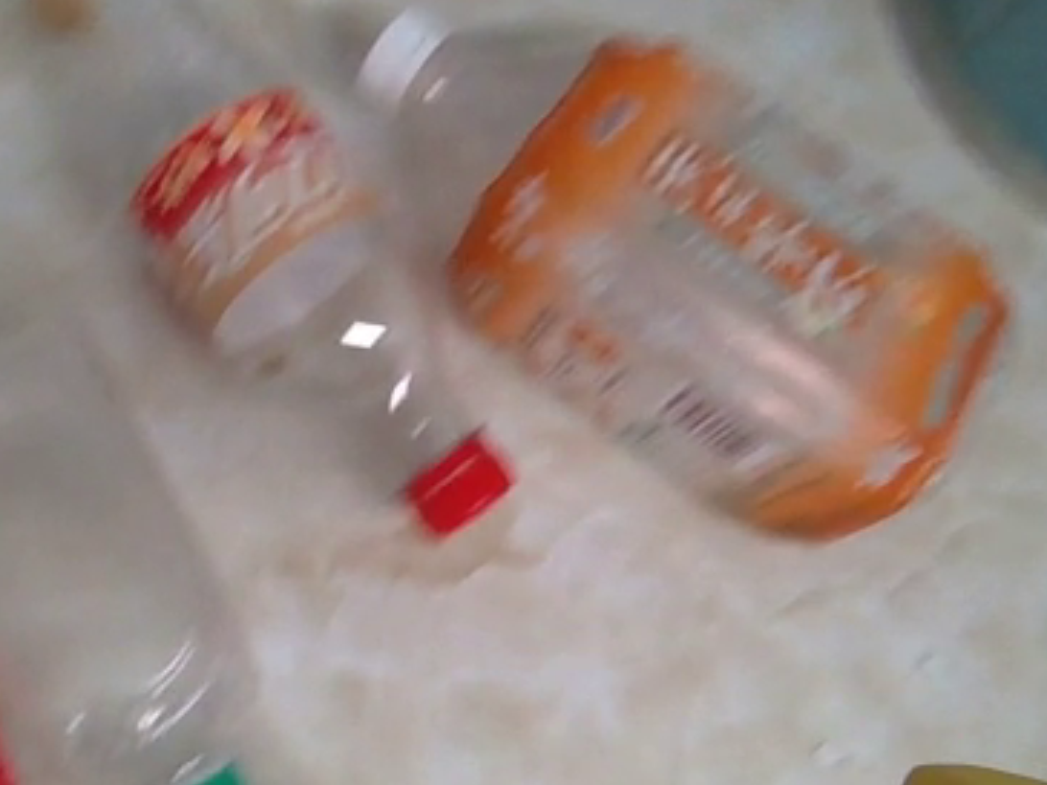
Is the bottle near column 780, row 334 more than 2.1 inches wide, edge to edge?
yes
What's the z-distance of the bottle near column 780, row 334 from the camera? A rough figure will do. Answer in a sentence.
That's 12 inches.
